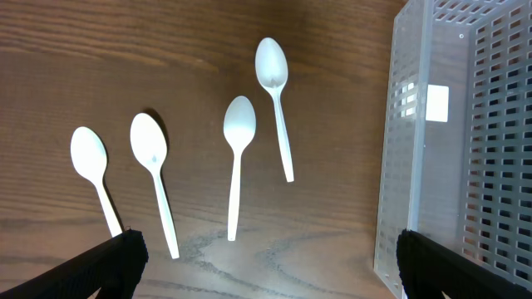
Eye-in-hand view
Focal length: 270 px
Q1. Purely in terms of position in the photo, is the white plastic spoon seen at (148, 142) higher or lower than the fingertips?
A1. Higher.

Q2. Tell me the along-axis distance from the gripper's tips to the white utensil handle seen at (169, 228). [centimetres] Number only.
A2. 16.7

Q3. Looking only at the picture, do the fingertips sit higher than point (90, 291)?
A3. Yes.

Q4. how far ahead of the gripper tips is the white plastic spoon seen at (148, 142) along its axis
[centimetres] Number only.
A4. 20.7

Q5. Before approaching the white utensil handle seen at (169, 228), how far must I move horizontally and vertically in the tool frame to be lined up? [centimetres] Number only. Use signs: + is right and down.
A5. [-11.3, 14.5]

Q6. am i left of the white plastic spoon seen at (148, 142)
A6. No.

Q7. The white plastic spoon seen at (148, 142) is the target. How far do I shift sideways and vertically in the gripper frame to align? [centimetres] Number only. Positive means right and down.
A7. [-13.5, 5.4]

